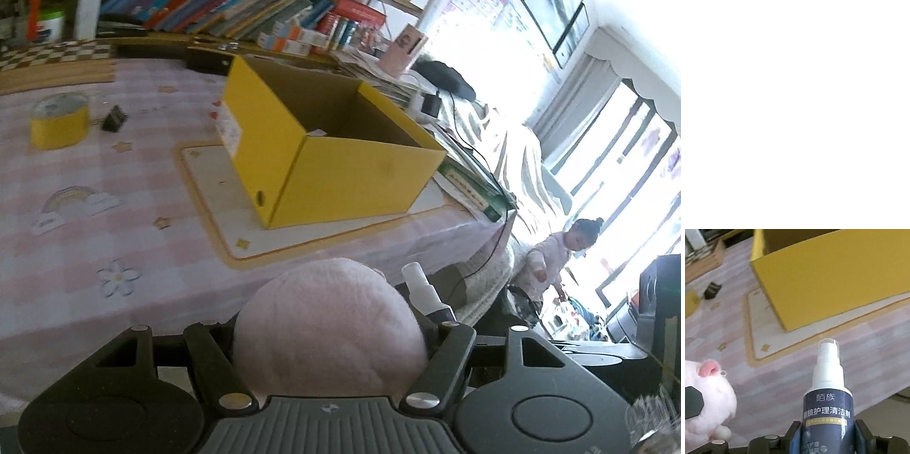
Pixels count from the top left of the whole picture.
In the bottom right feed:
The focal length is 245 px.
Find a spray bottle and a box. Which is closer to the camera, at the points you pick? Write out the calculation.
Spray bottle: pixel (828, 403), depth ≈ 13.1 cm
Box: pixel (847, 272), depth ≈ 28.5 cm
Compare the depths: 13.1 < 28.5
Closer: spray bottle
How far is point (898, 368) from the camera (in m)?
0.370
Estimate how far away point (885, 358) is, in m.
0.342
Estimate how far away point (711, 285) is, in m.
0.478
